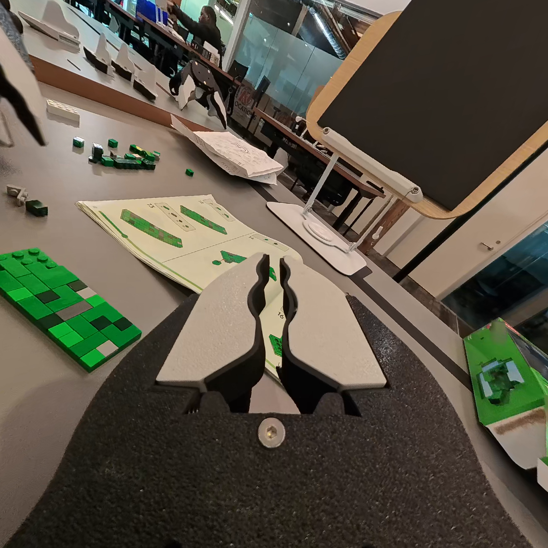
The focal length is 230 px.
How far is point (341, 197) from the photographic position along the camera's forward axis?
2492 millimetres

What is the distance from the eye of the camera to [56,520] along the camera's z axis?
0.041m

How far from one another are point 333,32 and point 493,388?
17.135 ft

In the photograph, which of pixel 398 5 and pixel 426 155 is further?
pixel 398 5

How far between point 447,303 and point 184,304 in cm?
407.2

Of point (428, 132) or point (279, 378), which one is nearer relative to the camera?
point (279, 378)

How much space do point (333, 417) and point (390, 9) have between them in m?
4.872

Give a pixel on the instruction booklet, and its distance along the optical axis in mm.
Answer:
[166,228], 249 mm

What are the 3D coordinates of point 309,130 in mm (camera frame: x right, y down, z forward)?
(69, -280, 449)

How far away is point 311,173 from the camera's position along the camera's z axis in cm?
182.9

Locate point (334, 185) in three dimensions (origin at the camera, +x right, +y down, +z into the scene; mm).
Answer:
(450, -658, 1706)

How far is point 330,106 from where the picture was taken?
43.1cm

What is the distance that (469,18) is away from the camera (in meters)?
0.349

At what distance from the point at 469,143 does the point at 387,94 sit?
6.12 inches

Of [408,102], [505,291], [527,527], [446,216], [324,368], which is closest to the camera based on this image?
[324,368]

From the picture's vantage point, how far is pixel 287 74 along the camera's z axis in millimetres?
4159

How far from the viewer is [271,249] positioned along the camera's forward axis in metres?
0.302

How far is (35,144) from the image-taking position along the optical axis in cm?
24.3
